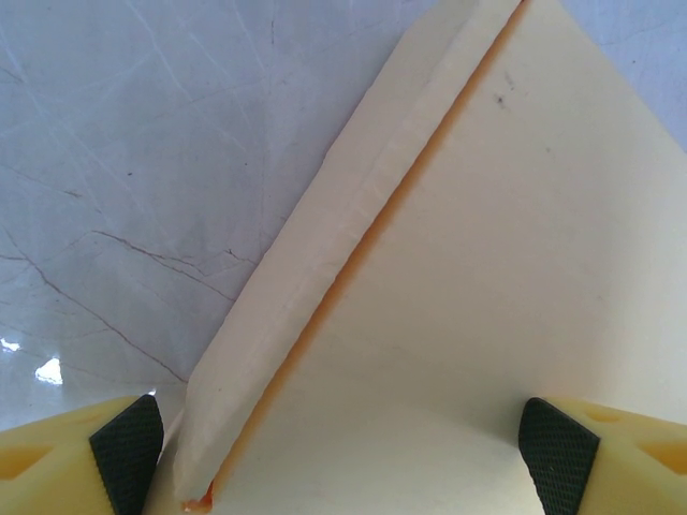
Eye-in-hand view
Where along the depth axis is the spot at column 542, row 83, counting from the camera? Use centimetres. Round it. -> 9 centimetres.
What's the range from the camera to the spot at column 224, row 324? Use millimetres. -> 103 millimetres.
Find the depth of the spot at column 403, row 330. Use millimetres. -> 83 millimetres.
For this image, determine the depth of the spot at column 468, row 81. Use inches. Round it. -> 3 inches.
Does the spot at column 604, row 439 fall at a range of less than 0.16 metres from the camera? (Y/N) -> Y.
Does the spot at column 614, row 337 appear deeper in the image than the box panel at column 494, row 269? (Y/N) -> Y.
